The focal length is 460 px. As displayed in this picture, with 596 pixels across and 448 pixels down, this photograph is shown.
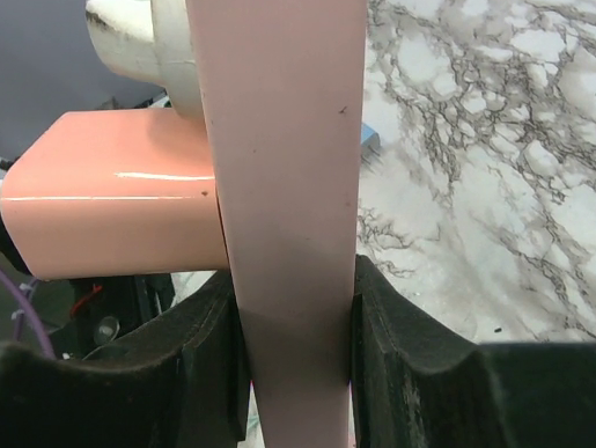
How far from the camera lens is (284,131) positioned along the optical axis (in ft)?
0.251

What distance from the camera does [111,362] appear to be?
2.66 inches

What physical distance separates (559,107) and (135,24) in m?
0.430

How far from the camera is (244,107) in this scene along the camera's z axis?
74mm

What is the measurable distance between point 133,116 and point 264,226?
0.146ft

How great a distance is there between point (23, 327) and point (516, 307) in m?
0.514

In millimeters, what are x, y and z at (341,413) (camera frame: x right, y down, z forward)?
(12, 53, 128)

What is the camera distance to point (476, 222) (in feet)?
1.259

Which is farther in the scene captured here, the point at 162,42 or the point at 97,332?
the point at 97,332

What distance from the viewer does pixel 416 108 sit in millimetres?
469

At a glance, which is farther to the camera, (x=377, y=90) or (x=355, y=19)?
(x=377, y=90)

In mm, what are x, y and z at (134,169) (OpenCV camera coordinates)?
(-31, -11, 89)

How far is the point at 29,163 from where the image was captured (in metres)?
0.092

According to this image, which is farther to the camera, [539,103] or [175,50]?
[539,103]

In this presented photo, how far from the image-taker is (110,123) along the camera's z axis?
10.4cm

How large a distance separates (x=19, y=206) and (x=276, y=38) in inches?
2.30

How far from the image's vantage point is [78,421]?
49mm

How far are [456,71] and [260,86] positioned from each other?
1.511ft

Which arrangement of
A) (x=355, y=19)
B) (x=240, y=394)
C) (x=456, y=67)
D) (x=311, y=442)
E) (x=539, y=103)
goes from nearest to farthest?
(x=355, y=19) < (x=240, y=394) < (x=311, y=442) < (x=539, y=103) < (x=456, y=67)

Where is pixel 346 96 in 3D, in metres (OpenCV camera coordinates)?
(0.008, -0.021, 0.073)

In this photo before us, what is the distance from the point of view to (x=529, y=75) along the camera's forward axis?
0.434 meters

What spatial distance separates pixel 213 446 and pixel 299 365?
30 millimetres

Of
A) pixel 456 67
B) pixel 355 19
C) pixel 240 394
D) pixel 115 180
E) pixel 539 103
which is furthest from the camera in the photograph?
pixel 456 67
